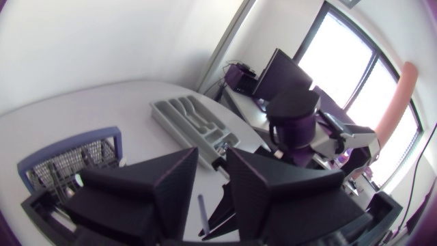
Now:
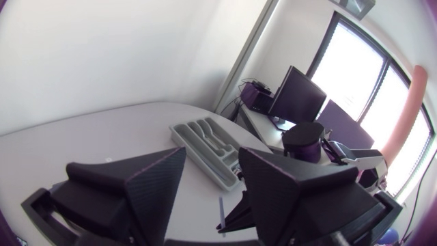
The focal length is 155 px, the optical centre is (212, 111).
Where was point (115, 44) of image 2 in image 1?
[98, 20]
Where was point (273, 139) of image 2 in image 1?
[258, 121]
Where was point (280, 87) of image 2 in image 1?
[265, 69]
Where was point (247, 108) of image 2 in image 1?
[231, 90]
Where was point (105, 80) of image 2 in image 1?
[86, 58]
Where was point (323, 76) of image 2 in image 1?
[310, 62]
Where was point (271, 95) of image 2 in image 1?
[256, 77]
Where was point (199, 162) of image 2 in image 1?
[179, 140]
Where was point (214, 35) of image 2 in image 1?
[199, 14]
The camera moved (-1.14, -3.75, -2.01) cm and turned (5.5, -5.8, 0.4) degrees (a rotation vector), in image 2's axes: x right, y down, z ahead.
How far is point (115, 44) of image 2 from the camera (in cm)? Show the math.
Match in image 1: (98, 20)
Lens distortion: too large to triangulate
Depth by eye ≈ 48.2 cm
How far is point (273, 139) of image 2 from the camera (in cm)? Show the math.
Match in image 1: (258, 121)
Lens distortion: too large to triangulate
Depth by eye ≈ 109.8 cm
